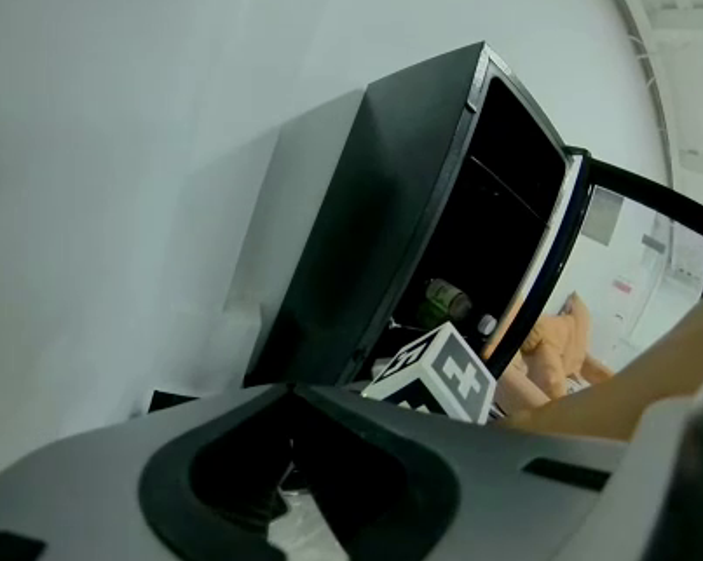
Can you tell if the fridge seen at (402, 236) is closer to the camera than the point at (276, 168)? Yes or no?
Yes
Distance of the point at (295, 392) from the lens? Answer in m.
Somewhere near 0.10 metres.
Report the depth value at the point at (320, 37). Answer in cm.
I'd estimate 47 centimetres.
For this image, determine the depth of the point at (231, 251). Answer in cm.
The point at (231, 251) sits about 54 centimetres away.
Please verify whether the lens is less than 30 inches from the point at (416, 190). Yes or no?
Yes
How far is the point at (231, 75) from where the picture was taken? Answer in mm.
Depth: 386 millimetres.
